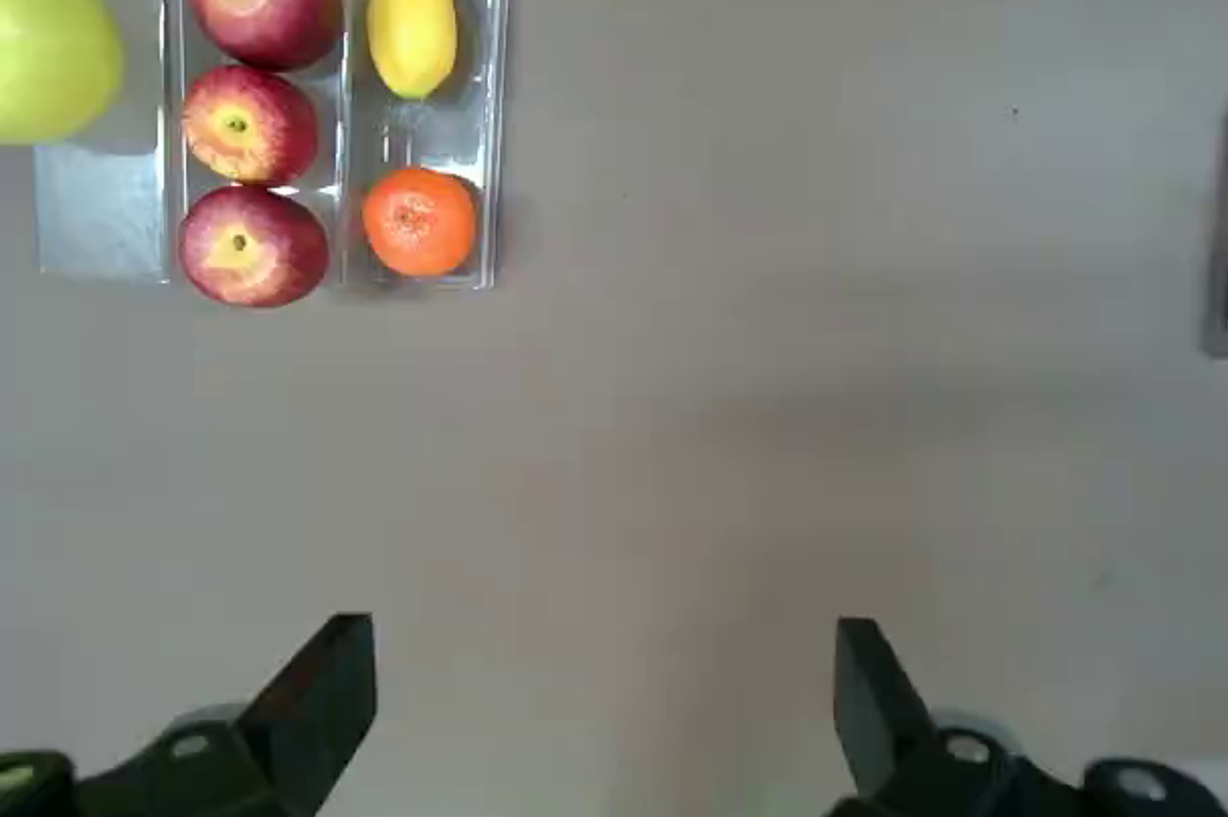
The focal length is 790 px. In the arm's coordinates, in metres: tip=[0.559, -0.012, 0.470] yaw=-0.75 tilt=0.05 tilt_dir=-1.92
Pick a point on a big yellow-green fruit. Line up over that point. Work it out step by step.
Big yellow-green fruit: at (61, 41)
Going straight down, the gripper lands at: (639, 338)
Gap right in the image ≈ -0.285 m
Gap up in the image ≈ 0.177 m
Image right, in the arm's axes = (cos(yaw), sin(yaw)) = (cos(-0.75), sin(-0.75)) = (0.732, -0.682)
Image up, in the arm's axes = (-sin(yaw), cos(yaw)) = (0.682, 0.732)
Move = gap right × image right + gap up × image up = -0.285 × (0.732, -0.682) + 0.177 × (0.682, 0.732) = (-0.088, 0.324) m
Target = tip + move = (0.559, -0.012) + (-0.088, 0.324) = (0.471, 0.312) m
Distance to move = √((-0.088)² + 0.324²) = 0.336 m
Lined up to begin with (within 0.02 m)? 0.336 ≥ 0.02, so no
